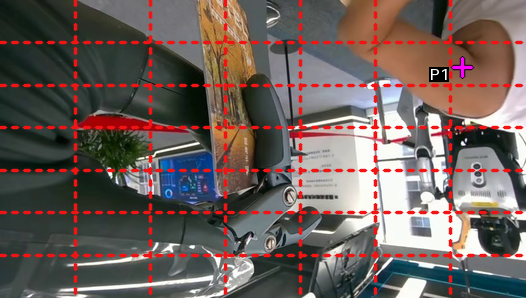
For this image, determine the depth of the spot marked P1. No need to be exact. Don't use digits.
fifty-four centimetres
